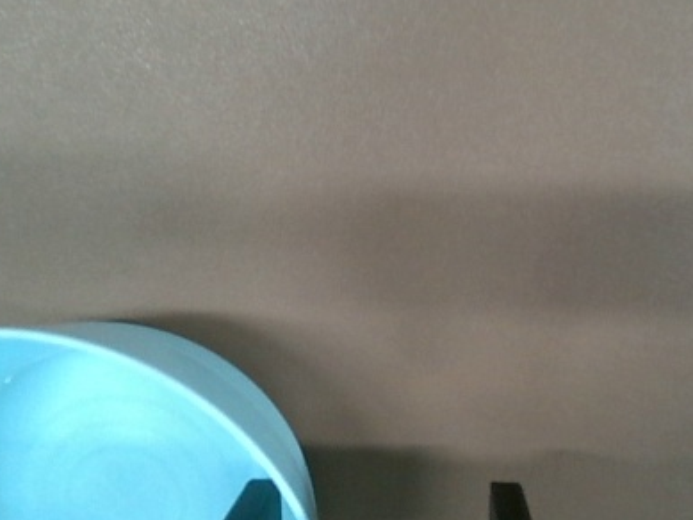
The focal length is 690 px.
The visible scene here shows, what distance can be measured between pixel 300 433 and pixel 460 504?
0.150ft

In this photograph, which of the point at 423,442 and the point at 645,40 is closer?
the point at 645,40

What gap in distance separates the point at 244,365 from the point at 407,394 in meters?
0.04

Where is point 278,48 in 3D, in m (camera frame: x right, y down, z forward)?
(-0.015, -0.049, 0.162)

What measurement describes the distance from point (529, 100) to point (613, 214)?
0.03 metres

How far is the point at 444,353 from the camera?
17.0 cm

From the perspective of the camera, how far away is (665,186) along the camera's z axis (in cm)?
15.7

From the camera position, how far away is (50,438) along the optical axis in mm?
182

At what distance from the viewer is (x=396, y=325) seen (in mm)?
170

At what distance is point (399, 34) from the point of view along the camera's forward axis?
0.519 feet

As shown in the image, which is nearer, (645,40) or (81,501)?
(645,40)

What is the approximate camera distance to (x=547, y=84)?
156 millimetres

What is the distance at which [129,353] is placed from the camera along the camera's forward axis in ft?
0.46

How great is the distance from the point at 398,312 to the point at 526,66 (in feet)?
0.22

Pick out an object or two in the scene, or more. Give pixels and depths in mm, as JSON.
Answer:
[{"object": "blue bowl", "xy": [73, 501], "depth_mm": 185}]

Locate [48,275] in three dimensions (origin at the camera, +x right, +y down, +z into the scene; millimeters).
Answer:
(-72, 4, 178)

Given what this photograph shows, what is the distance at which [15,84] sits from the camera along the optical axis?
0.17m
